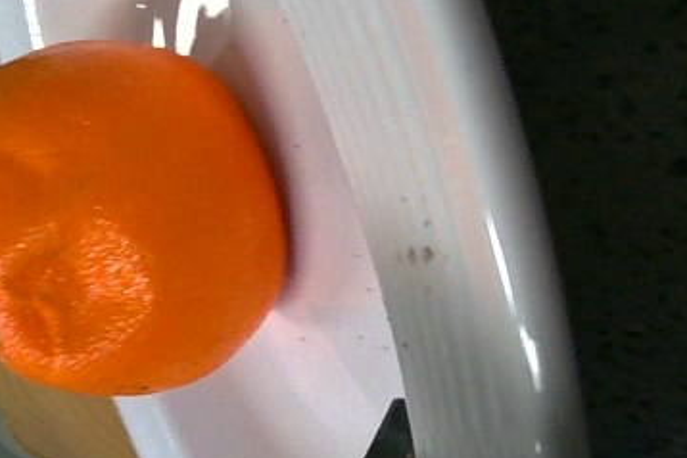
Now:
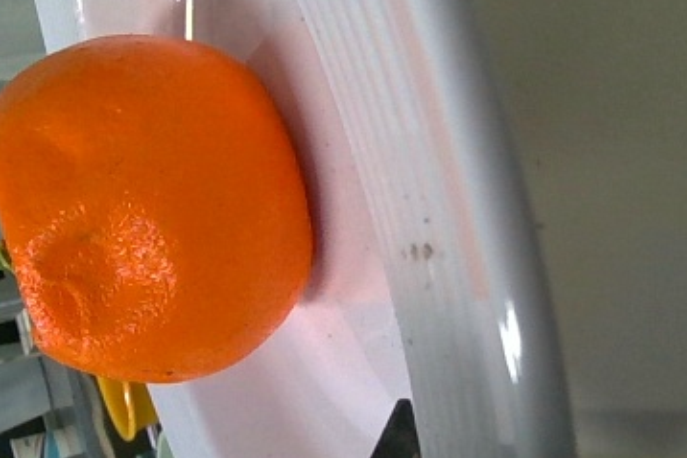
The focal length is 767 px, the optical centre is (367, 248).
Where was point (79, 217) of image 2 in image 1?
moved
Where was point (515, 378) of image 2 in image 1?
moved
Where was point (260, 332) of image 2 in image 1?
moved
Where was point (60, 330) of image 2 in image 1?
moved
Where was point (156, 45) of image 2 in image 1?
moved
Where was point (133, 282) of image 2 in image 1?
moved
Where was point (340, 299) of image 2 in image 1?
moved
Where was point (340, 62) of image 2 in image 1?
moved
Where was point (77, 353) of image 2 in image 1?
moved
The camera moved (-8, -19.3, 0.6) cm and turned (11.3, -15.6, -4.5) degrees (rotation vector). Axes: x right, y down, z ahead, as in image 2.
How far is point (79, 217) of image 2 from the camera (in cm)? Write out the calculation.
Same point in image 1: it moved, so can't triangulate
Estimated depth ≈ 12.7 cm
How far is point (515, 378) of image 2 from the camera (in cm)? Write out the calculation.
Same point in image 1: it moved, so can't triangulate
Estimated depth ≈ 5.8 cm
